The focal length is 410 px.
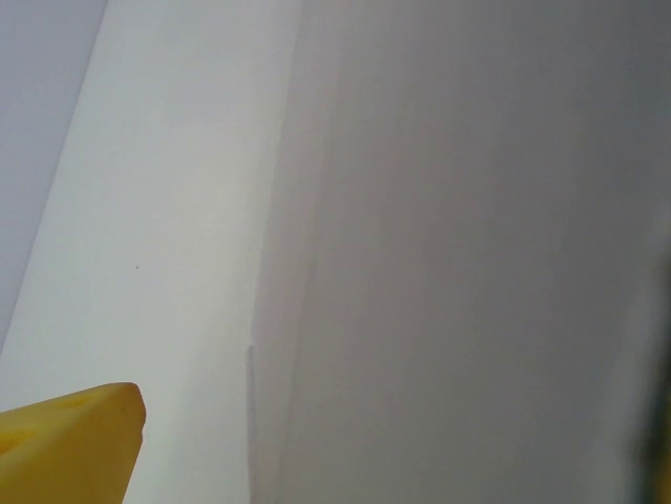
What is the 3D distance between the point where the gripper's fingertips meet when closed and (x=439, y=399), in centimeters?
10.4

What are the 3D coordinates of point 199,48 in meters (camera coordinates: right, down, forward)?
(-0.113, -0.173, 0.348)

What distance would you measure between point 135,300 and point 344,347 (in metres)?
0.201

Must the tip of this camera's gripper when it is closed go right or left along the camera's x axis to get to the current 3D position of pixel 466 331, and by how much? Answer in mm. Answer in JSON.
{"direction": "right", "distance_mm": 57}

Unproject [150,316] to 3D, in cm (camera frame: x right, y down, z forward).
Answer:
(-13.9, 4.9, 31.4)

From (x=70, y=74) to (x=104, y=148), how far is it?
132mm

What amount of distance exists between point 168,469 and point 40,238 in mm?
334

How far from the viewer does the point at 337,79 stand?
0.829 ft

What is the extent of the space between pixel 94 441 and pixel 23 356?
0.452m

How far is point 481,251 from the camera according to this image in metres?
0.184

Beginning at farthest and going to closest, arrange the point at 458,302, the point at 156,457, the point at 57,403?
the point at 156,457, the point at 458,302, the point at 57,403

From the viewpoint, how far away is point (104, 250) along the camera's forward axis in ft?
1.224

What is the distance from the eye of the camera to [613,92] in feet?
0.543

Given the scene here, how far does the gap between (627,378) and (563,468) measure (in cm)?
4.0

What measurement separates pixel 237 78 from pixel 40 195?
317 millimetres

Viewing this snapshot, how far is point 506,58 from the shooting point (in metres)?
0.194

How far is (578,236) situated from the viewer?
0.535 feet

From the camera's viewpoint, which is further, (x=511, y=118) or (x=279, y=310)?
(x=279, y=310)

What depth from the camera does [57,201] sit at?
45.6 cm

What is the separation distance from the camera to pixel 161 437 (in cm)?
28.0

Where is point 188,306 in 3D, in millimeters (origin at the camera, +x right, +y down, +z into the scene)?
(-102, 38, 291)

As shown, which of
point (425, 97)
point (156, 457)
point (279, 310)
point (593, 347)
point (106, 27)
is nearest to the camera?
point (593, 347)

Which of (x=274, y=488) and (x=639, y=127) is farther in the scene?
(x=274, y=488)

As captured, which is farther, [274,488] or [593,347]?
[274,488]

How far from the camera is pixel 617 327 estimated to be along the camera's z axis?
0.493 feet

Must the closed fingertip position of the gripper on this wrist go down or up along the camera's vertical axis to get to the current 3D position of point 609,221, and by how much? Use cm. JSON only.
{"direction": "up", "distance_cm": 4.7}

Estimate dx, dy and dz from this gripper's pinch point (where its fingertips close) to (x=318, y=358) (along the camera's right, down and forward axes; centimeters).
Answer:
(-0.9, 2.3, 12.8)
